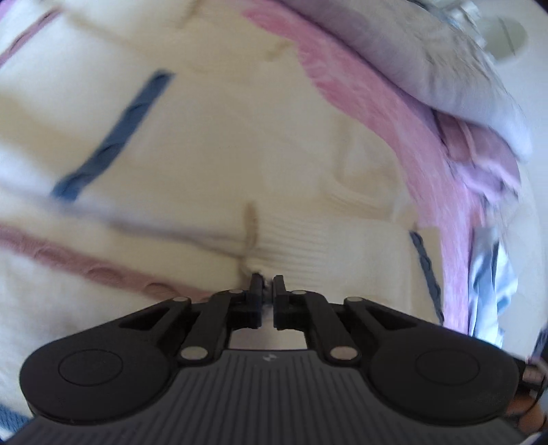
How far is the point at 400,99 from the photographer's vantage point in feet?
1.44

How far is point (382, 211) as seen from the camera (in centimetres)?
25.6

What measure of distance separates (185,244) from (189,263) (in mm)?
12

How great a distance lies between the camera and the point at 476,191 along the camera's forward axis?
2.203 ft

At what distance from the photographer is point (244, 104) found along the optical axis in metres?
0.21

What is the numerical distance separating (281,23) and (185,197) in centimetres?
30.1

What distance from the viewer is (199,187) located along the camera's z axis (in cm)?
16.0

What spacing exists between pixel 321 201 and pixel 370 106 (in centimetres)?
23.5

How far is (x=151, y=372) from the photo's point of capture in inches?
1.96

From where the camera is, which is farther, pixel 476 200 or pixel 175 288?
pixel 476 200

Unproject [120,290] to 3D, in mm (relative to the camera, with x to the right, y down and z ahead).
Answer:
(-78, 37, 114)

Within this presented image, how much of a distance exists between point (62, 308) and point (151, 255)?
0.06 metres

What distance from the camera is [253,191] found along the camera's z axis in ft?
0.60

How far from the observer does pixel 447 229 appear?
0.41 metres

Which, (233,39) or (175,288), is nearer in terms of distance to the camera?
(175,288)

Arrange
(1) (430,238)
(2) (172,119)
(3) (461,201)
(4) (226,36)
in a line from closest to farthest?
(2) (172,119) → (4) (226,36) → (1) (430,238) → (3) (461,201)

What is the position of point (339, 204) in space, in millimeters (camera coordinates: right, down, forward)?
(64, -14, 222)

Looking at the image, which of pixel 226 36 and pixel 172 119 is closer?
pixel 172 119

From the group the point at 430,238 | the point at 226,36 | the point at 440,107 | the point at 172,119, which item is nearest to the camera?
the point at 172,119

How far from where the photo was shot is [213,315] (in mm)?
83

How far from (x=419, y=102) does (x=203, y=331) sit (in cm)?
69.7

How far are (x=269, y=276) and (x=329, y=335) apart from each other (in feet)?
0.30

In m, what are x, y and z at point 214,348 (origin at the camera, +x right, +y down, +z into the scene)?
(-0.015, 0.035, 0.063)
